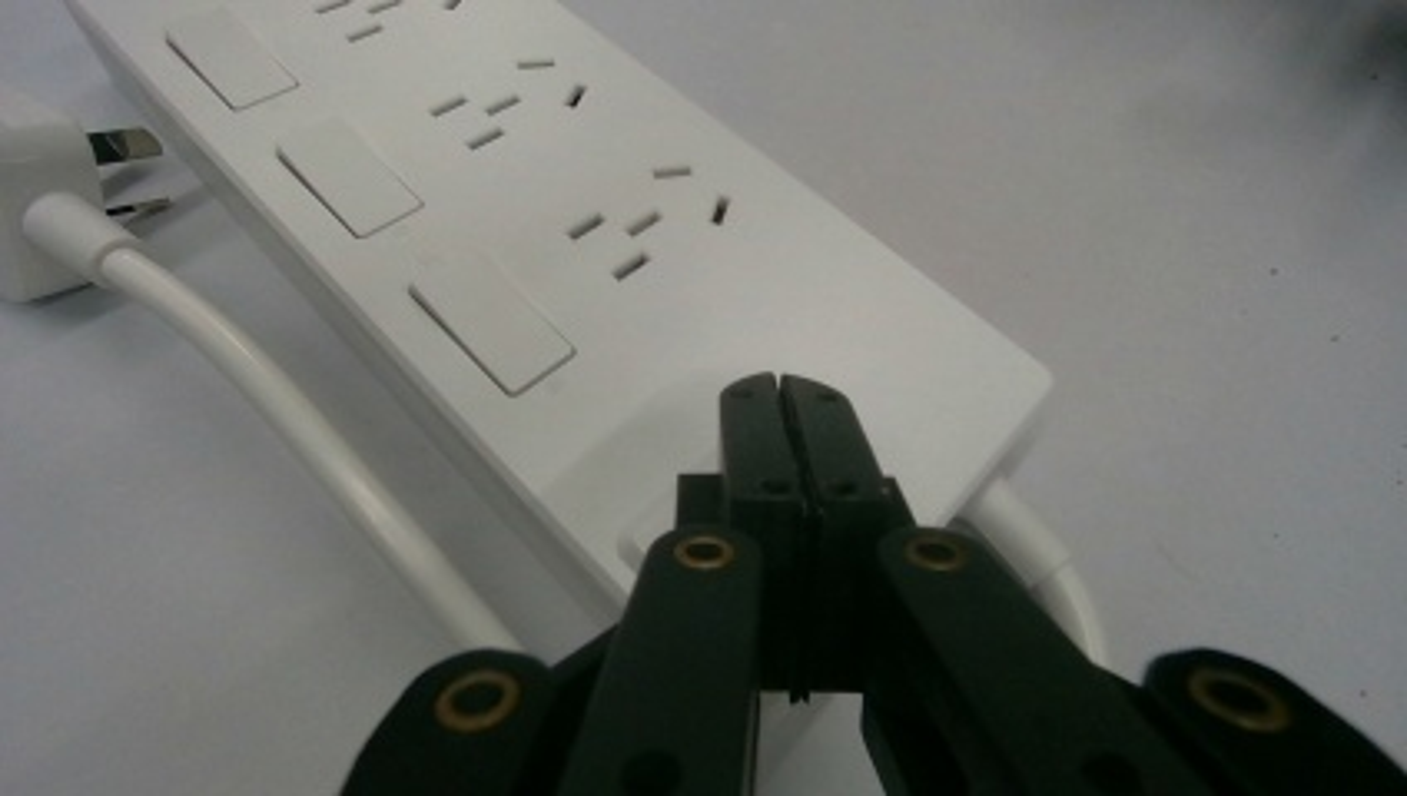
check: width of the white rectangular rocker switch at (486, 323) < 3cm? Answer yes or no.
yes
